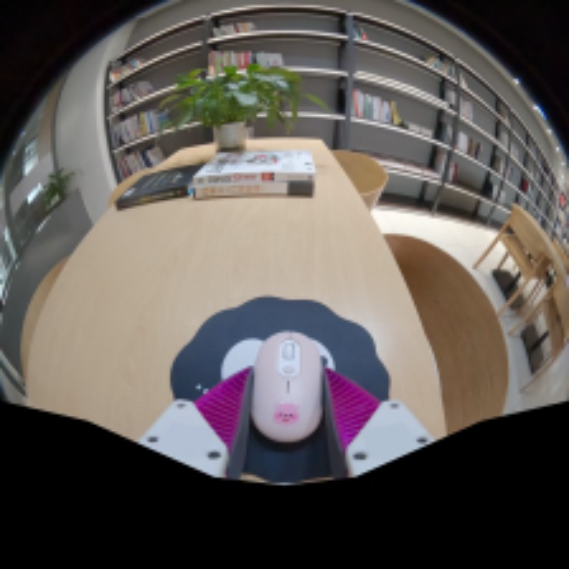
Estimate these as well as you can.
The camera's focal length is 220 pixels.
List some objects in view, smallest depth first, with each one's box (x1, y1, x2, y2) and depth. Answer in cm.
- black mouse pad: [170, 297, 389, 483]; 20.2 cm
- wooden table: [28, 140, 447, 439]; 28.4 cm
- book: [193, 180, 315, 201]; 42.8 cm
- book: [193, 150, 315, 185]; 43.6 cm
- black book: [114, 163, 203, 211]; 46.4 cm
- wooden chair: [333, 150, 389, 208]; 74.3 cm

